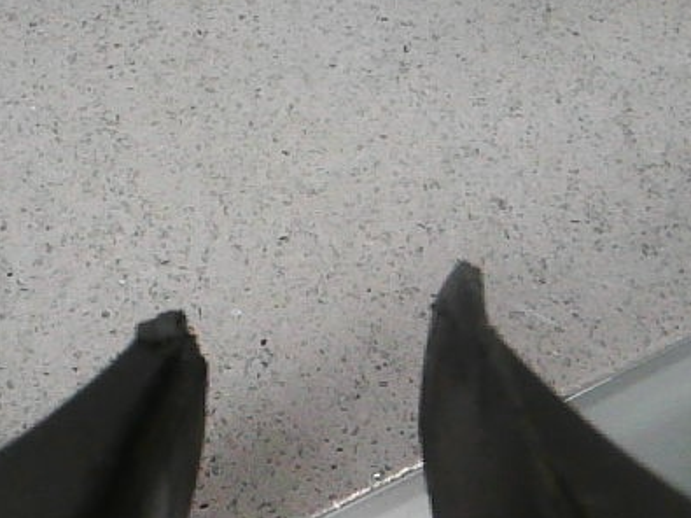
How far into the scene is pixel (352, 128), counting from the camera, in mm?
356 mm
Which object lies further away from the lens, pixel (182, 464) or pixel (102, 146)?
Pixel (102, 146)
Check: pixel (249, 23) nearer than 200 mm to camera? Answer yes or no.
No
